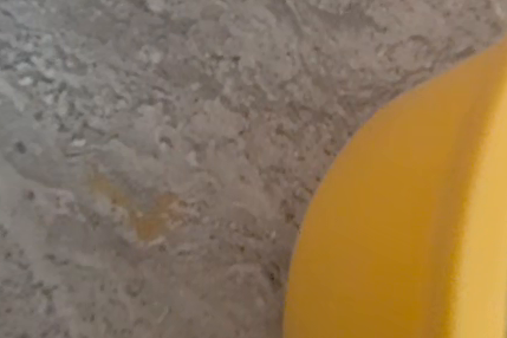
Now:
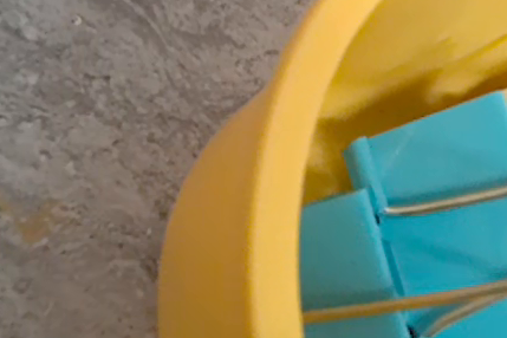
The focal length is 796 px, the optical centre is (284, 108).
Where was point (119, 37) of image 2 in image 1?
[252, 13]
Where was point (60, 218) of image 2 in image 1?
[180, 214]
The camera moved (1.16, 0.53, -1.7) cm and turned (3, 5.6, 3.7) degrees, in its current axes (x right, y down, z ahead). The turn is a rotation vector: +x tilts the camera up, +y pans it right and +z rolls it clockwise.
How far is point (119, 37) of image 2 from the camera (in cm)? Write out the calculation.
In image 1: (252, 13)
Lens distortion: small, but non-square pixels can throw off triangulation
Depth by eye ≈ 14.5 cm
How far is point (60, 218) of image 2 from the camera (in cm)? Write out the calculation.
In image 1: (180, 214)
Lens distortion: small, but non-square pixels can throw off triangulation
Depth by eye ≈ 13.4 cm
